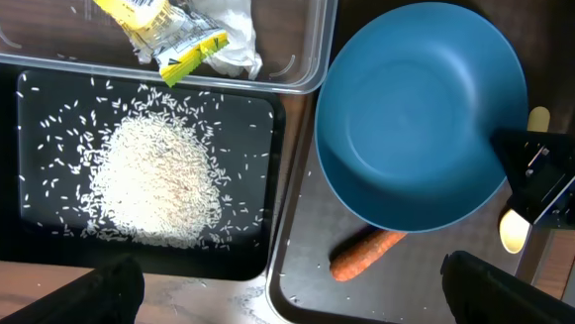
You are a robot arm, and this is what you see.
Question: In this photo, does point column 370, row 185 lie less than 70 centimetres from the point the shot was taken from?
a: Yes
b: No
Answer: a: Yes

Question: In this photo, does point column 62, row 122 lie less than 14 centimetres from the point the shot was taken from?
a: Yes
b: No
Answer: b: No

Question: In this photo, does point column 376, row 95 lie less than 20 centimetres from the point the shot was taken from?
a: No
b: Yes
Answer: a: No

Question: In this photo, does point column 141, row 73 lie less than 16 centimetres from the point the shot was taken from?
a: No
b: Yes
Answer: a: No

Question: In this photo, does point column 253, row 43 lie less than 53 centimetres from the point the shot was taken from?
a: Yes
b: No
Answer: a: Yes

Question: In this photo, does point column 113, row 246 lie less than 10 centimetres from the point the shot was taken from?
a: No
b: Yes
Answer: a: No

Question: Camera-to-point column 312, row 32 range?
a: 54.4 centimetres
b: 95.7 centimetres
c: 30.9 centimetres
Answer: c: 30.9 centimetres

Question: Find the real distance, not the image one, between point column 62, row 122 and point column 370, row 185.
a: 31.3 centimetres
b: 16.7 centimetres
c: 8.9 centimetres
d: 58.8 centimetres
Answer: a: 31.3 centimetres

